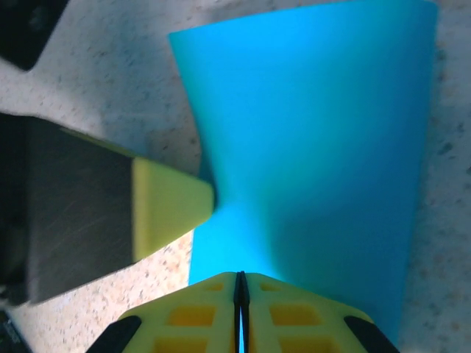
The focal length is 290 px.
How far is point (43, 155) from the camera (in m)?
0.087
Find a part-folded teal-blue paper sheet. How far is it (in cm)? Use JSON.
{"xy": [310, 95], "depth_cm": 8.8}
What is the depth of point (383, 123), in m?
0.078
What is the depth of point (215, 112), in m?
0.111
